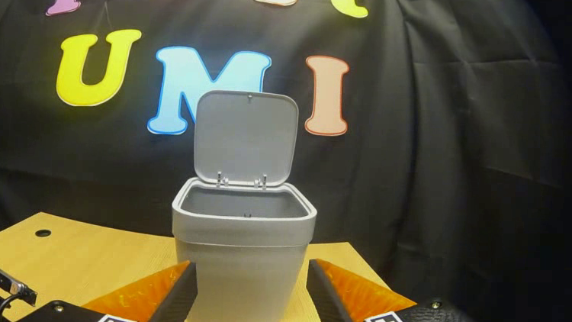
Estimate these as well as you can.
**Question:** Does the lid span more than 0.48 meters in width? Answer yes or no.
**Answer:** no

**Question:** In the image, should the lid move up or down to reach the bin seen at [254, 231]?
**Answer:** down

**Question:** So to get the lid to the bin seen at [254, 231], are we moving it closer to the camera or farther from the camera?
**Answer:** closer

